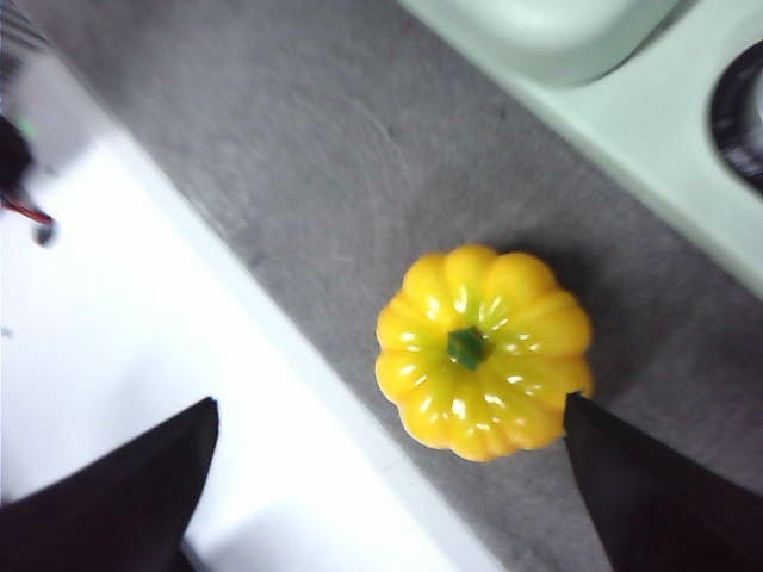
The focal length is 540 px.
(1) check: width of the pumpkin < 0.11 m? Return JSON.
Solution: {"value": true}
